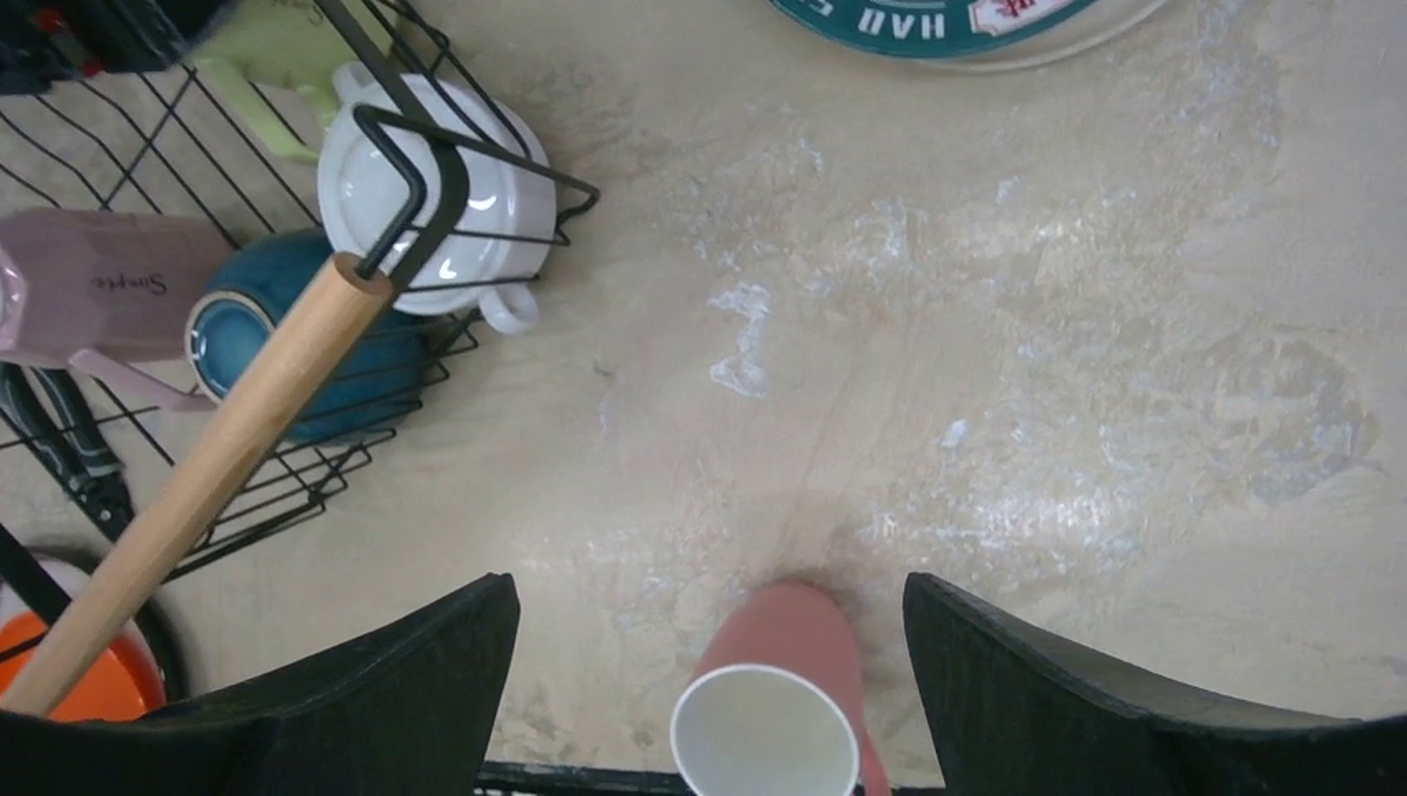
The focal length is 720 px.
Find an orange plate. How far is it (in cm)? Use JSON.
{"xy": [115, 695], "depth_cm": 52.7}
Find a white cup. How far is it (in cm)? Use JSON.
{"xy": [364, 191], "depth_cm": 32.7}
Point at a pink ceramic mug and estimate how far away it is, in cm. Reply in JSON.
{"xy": [769, 737], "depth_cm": 33.6}
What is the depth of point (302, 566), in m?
0.489
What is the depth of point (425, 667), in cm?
9.9
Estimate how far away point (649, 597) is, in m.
0.425
